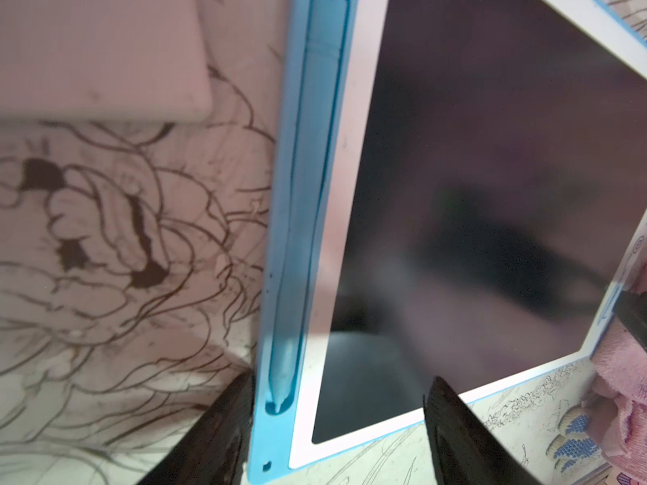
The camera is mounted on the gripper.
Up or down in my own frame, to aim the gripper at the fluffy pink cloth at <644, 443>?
Down.
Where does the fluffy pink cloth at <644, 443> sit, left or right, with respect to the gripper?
Right.
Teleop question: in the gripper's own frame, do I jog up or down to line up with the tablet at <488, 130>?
Up.
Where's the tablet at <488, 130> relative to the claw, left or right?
Right.
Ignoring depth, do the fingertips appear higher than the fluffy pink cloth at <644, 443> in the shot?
Yes.
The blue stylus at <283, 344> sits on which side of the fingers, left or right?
Left.
